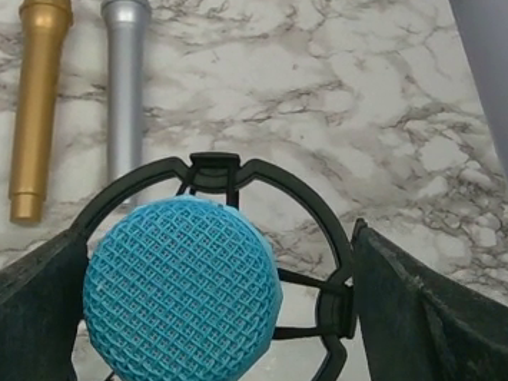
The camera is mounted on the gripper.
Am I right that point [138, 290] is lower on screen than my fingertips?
yes

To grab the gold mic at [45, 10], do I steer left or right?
left

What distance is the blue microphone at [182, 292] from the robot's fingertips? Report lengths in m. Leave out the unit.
0.026

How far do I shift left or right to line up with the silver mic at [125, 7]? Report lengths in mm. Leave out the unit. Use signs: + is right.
-102

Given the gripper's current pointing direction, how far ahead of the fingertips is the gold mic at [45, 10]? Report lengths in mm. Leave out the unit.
362

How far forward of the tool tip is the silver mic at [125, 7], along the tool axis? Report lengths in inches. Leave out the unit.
15.1

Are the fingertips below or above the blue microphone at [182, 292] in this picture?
above

